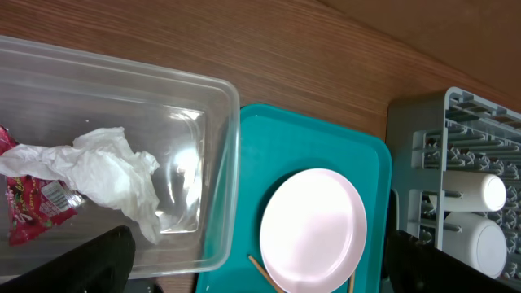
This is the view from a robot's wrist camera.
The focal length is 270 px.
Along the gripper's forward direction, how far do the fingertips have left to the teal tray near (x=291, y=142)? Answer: 29.7 cm
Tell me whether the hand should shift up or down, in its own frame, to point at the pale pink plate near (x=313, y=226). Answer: down
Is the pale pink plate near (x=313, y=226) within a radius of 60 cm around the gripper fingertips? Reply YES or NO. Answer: YES
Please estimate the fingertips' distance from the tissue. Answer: 22.6 cm
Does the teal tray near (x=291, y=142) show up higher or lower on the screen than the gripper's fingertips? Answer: higher
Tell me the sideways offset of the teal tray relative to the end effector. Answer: 4.6 cm to the right
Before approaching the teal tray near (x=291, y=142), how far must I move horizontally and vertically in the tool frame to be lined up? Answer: 4.6 cm to the right / 10.0 cm down
